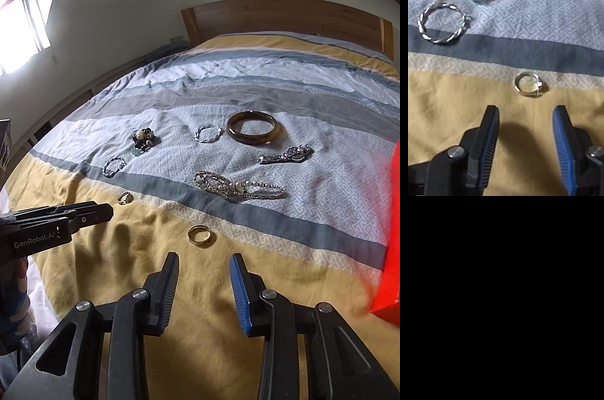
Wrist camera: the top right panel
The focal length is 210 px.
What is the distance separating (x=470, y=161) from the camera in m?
0.082

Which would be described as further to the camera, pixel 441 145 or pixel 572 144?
pixel 441 145

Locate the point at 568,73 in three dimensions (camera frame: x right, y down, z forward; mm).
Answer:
(47, -18, 155)

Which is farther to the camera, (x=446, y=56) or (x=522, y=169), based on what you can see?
(x=446, y=56)

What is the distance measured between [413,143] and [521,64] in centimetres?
9.4

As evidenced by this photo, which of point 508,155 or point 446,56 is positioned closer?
point 508,155

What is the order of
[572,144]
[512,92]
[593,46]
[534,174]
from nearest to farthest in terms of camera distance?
[572,144], [534,174], [512,92], [593,46]

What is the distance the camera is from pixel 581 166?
74 millimetres

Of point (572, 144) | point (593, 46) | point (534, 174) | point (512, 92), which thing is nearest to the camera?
point (572, 144)

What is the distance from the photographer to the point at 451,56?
15.1cm

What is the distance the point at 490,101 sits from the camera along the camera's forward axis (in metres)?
0.142

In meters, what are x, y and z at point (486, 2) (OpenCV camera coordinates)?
(-0.018, -0.081, 0.172)

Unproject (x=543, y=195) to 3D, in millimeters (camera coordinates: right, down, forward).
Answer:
(21, 61, 121)

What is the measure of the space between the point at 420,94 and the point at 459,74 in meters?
0.031

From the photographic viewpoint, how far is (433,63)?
0.484 ft

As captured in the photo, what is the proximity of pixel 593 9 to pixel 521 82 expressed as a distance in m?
0.113

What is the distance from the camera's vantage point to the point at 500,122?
137mm

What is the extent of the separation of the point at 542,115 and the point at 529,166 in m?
0.035

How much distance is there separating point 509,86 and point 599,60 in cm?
7.9

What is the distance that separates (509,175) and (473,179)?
0.178 feet

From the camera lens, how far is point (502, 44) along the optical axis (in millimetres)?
159

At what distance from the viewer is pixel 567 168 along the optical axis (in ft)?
0.261

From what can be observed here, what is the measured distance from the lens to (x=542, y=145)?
13.3 centimetres
